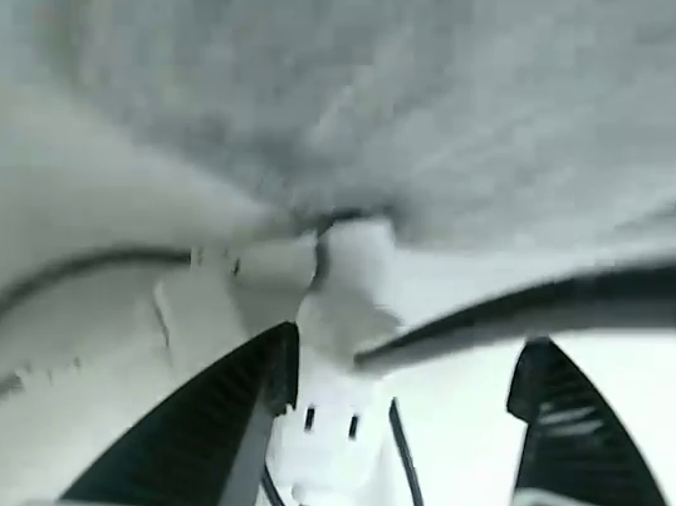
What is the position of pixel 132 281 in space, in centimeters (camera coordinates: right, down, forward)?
(-6.9, 1.0, 19.2)

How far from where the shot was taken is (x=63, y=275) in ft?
0.606

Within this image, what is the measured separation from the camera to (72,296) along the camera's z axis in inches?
7.25

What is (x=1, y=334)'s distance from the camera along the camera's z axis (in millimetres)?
175

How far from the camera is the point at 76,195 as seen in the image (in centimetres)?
19.2

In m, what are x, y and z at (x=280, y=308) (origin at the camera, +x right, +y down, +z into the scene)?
(-0.020, 0.020, 0.202)

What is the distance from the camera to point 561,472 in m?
0.088

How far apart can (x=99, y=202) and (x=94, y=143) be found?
0.023 meters

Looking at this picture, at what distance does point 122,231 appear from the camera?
194 mm

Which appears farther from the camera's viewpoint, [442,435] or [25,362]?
[442,435]

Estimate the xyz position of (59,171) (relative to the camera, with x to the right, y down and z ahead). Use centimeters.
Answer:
(-9.5, -2.8, 19.3)

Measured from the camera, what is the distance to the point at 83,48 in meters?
0.211

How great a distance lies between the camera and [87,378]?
177 millimetres

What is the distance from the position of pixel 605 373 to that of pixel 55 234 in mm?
224

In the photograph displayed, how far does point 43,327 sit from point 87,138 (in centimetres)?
6.7

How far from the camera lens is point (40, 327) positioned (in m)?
0.179

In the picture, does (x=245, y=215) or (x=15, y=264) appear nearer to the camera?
(x=15, y=264)

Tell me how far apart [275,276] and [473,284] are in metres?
0.080

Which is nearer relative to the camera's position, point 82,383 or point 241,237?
point 82,383

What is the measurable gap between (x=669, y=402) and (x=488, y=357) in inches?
3.75

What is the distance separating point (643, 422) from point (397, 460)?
12.0 cm
